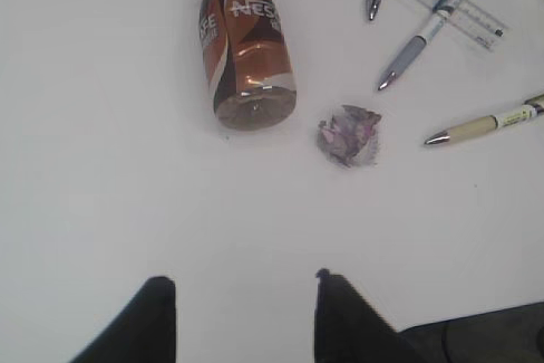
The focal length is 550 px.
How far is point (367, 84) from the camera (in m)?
0.413
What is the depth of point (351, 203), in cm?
38.0
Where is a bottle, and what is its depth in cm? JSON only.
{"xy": [248, 65], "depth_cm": 34.4}
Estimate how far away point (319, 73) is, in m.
0.412
